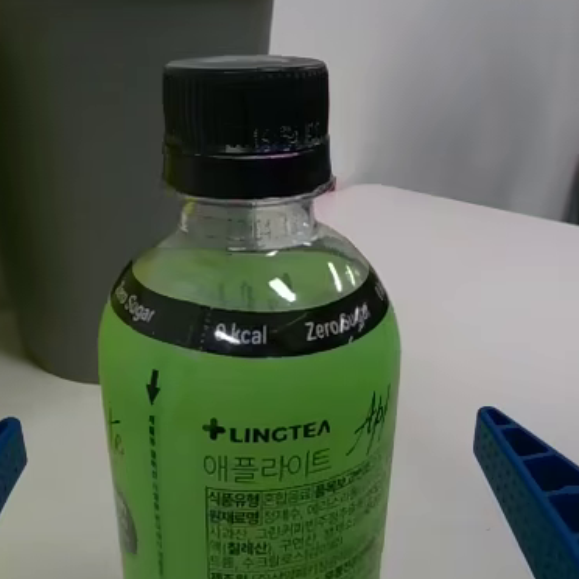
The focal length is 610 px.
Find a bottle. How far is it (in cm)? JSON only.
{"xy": [249, 394], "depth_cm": 10.2}
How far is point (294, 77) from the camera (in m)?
0.102
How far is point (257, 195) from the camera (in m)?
0.105
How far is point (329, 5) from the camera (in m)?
0.658
